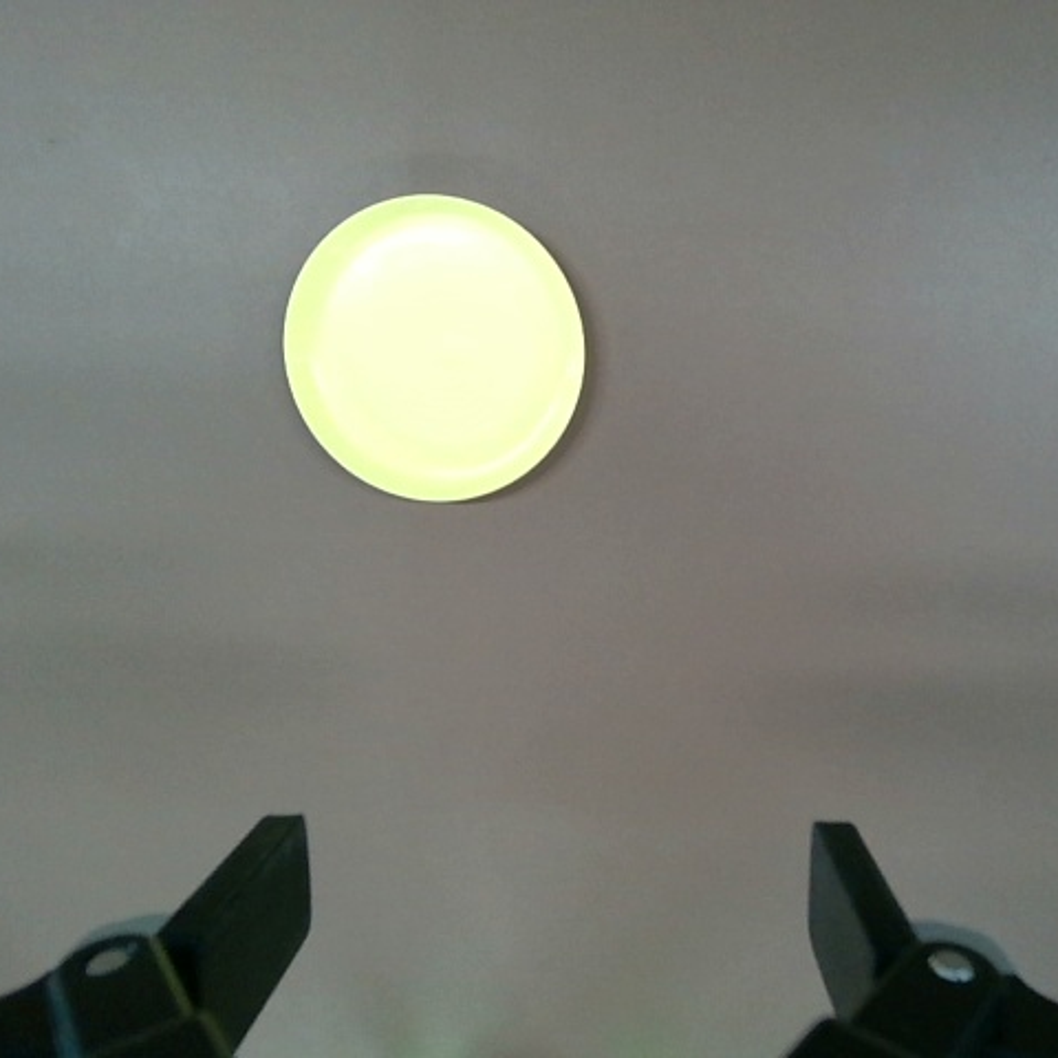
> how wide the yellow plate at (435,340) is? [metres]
0.184 metres.
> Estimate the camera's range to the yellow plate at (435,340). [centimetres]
53.2 centimetres.
